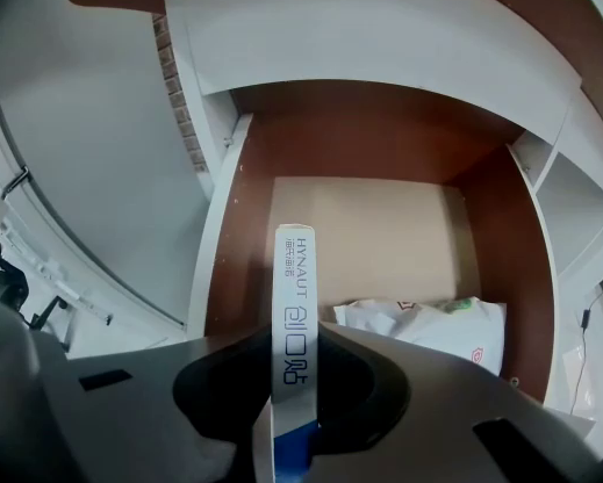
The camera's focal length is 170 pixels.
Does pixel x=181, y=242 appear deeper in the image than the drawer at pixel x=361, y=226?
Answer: yes
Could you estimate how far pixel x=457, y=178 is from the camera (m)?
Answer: 0.192
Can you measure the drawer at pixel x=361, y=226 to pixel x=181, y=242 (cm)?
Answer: 62.3
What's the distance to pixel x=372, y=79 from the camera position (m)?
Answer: 0.074
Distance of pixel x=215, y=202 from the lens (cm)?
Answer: 11.5
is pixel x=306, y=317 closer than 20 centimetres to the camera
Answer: yes
